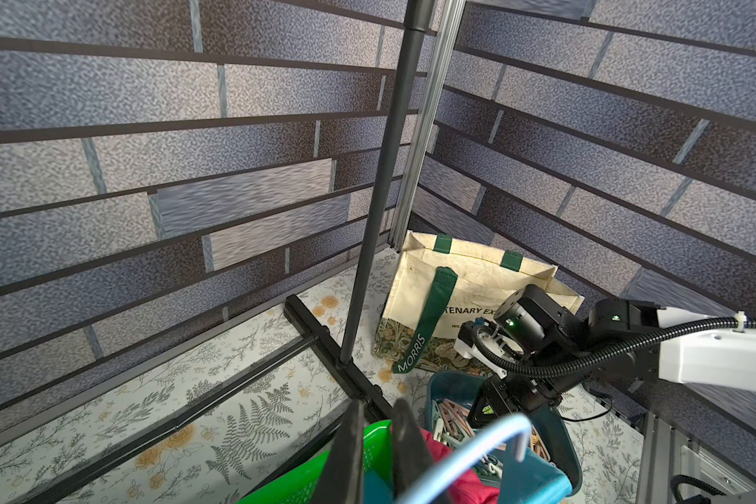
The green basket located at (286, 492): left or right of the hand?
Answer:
left
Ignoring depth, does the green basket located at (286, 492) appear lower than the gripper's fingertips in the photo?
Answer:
yes
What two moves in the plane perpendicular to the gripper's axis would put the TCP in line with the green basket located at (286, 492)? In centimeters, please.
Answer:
10.4 centimetres to the left and 33.7 centimetres down
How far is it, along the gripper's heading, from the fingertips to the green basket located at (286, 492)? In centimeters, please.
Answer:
14.3 centimetres
